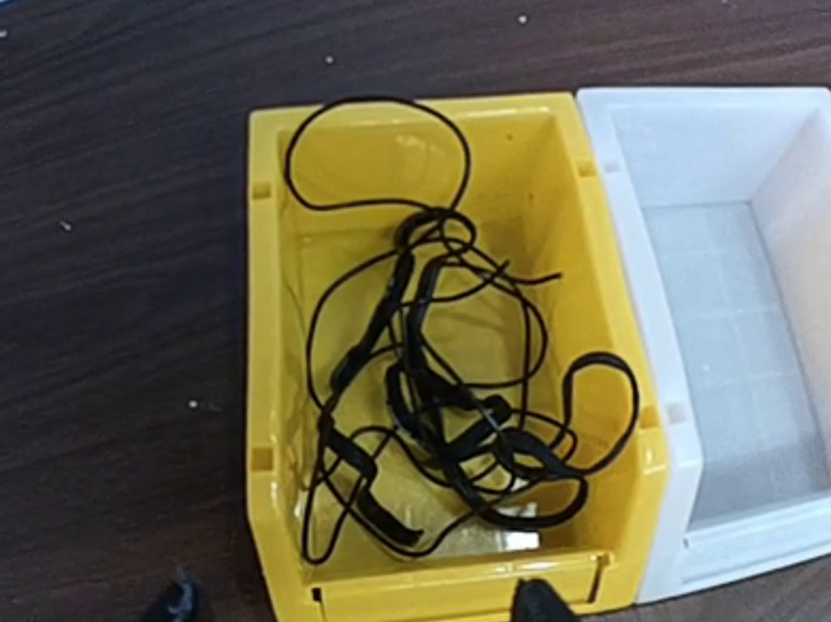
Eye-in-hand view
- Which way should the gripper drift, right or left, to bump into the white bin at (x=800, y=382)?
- right
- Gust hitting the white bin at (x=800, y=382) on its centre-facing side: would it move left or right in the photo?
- right
